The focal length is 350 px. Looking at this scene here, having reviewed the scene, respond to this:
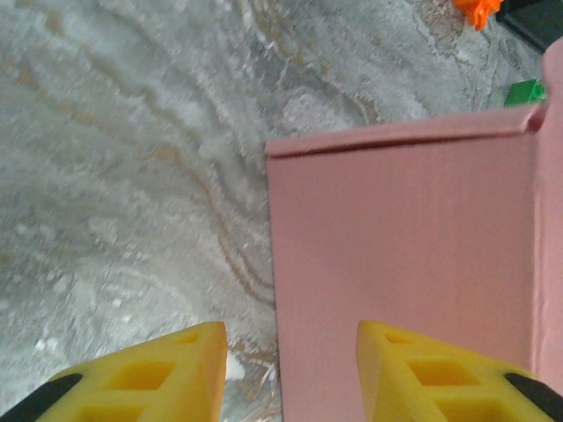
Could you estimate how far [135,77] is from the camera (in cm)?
11.8

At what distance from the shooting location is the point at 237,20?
5.55 inches

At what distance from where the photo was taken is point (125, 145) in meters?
0.12

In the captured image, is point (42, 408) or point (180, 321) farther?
point (180, 321)

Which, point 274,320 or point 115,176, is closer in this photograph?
point 115,176

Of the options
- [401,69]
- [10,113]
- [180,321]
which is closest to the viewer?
[10,113]

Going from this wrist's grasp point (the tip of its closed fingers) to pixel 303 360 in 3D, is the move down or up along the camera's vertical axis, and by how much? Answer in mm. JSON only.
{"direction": "down", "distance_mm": 31}

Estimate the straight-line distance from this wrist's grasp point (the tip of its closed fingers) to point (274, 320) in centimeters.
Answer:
7.1

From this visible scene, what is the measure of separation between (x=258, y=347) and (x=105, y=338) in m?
0.07

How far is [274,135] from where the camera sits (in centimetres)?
15.6

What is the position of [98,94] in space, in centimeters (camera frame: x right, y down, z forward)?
(-6.1, -3.8, 11.1)

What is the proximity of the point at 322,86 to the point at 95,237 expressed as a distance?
12.3 cm

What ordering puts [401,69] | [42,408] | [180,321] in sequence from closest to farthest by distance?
1. [42,408]
2. [180,321]
3. [401,69]

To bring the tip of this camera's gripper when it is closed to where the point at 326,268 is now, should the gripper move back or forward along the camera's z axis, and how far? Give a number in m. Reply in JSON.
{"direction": "forward", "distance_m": 0.046}

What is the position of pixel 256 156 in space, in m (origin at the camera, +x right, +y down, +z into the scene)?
(-0.013, -0.024, 0.151)

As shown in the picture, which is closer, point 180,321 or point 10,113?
point 10,113

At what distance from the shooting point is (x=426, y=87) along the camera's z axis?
231 millimetres

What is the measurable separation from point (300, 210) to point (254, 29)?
0.08 m

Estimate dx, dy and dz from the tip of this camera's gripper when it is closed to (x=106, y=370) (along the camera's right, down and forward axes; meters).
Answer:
(-0.036, -0.005, -0.028)

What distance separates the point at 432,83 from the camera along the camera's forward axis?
0.24 m

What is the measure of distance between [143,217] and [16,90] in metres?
0.05

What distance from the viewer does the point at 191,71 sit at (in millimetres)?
130

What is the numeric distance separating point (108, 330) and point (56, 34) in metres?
0.10

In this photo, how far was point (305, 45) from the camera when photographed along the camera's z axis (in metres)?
0.16

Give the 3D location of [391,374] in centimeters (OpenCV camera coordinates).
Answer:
(2.0, 3.1, 6.4)

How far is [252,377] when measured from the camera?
15.6 cm

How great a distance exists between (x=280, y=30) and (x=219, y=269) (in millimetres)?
109
